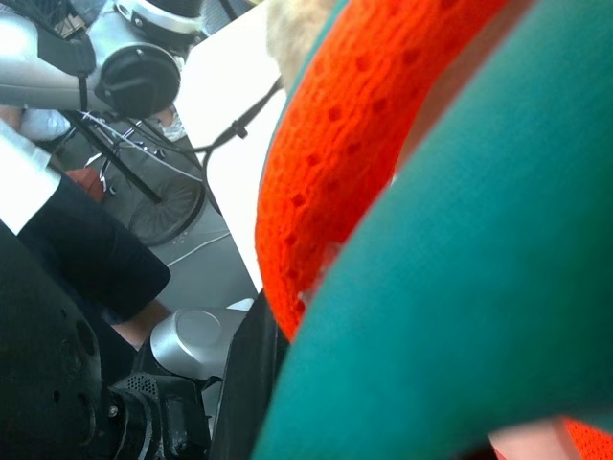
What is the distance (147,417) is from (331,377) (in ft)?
0.995

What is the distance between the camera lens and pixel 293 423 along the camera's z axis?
0.199ft

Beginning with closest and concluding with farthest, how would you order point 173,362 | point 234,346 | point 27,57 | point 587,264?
point 587,264 → point 234,346 → point 27,57 → point 173,362

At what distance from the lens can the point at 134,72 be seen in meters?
0.290

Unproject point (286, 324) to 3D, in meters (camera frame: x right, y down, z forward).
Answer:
(-0.003, 0.017, 0.068)

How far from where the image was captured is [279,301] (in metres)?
0.067

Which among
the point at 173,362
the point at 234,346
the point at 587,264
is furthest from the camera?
the point at 173,362

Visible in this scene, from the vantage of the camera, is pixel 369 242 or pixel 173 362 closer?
pixel 369 242

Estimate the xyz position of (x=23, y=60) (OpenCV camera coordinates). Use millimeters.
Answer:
(-206, -125, 276)

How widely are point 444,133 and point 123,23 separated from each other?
12.57 inches

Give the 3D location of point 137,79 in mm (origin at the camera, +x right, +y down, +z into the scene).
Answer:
(-129, -118, 294)

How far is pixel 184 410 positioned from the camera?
328mm

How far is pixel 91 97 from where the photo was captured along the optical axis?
300mm

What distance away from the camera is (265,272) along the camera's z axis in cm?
6.5

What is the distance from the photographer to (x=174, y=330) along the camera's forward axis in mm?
401

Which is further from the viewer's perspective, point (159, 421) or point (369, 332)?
point (159, 421)

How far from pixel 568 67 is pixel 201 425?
0.366m

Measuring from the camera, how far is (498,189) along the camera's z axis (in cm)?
4.8

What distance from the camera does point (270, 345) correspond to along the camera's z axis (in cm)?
6.7

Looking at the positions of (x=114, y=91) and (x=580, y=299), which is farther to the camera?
(x=114, y=91)

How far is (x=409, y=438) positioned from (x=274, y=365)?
2.4 cm

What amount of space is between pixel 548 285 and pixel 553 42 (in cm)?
3.0
